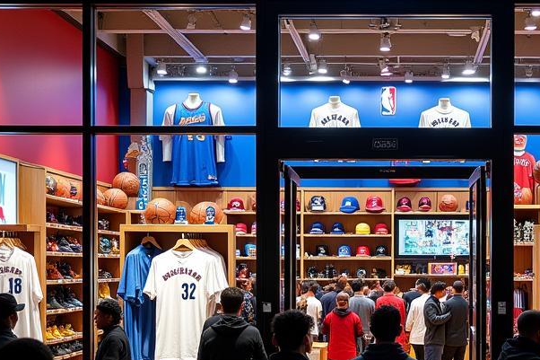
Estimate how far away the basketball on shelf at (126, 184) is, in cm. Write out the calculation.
Endpoints: (112, 184), (140, 184)
Real span: about 29.6 cm
Span in the image = 140 - 112 = 28 px
Focal length: about 910 px
Distance from the camera = focal length * real span / span in the image = 910 * 29.6 / 28 = 962.0 cm
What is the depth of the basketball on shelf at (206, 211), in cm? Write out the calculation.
Endpoints: (188, 213), (224, 213)
Real span: about 40.7 cm
Span in the image = 224 - 188 = 36 px
Distance from the camera = focal length * real span / span in the image = 910 * 40.7 / 36 = 1028.8 cm
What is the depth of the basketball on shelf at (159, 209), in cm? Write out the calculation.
Endpoints: (144, 211), (175, 211)
Real span: about 29.9 cm
Span in the image = 175 - 144 = 31 px
Distance from the camera = focal length * real span / span in the image = 910 * 29.9 / 31 = 877.7 cm
